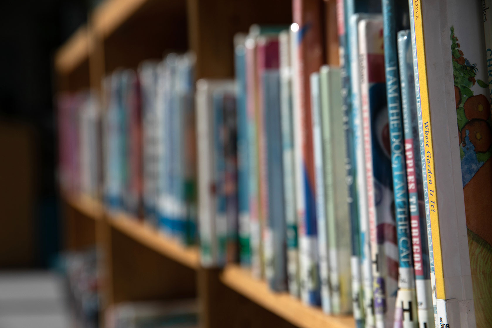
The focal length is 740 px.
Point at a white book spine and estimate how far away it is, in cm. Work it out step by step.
Position in the image: (319, 196)
Edge pixels: (314, 73), (325, 312)
Apparent size = √((325 − 314)² + (312 − 73)²) = 239 px
True size ≈ 24.0 cm
Depth = focal length × true size ÷ apparent size = 740 × 24.0 ÷ 239 = 74.3 cm
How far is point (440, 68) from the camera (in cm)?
61.5
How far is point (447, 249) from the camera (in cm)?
61.0
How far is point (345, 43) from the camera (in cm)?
70.2
